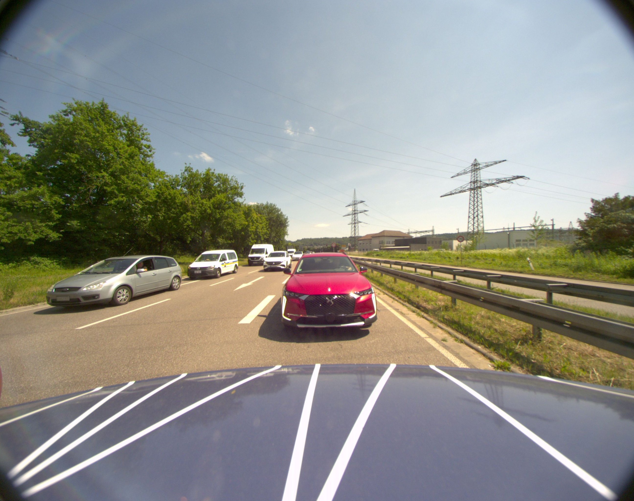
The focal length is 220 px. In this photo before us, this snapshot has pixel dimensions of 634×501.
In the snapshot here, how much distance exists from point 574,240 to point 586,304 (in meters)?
23.9

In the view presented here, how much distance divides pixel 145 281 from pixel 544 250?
110 ft

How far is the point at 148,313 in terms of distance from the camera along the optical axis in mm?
6514

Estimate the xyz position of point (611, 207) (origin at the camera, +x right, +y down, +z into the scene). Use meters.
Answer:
(27.82, -4.29, 21.10)

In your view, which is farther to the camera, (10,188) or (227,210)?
(227,210)

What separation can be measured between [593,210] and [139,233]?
2031 inches

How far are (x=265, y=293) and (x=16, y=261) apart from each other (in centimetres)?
1918

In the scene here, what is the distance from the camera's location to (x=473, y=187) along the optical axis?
178 ft

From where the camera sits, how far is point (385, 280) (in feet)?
35.5

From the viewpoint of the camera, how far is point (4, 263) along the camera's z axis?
1431 centimetres

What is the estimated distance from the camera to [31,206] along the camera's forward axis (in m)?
14.7

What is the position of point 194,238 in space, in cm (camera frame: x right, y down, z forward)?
(-2018, -231, 3641)

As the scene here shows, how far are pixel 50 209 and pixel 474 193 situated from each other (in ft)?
233

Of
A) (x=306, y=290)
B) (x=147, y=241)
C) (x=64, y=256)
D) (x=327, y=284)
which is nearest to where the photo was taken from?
(x=306, y=290)

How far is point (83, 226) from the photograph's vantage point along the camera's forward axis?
17.9 m

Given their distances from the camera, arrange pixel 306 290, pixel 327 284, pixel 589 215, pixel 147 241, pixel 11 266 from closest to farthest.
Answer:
pixel 306 290
pixel 327 284
pixel 11 266
pixel 589 215
pixel 147 241

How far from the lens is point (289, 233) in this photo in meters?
75.6

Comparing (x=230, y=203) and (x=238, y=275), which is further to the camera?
(x=230, y=203)

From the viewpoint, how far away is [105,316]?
248 inches

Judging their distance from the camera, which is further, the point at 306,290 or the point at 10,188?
the point at 10,188

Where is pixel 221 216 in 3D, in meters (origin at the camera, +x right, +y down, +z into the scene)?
(-9.72, -3.65, 22.40)

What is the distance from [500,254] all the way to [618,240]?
8.93 meters

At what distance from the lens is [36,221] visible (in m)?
14.9
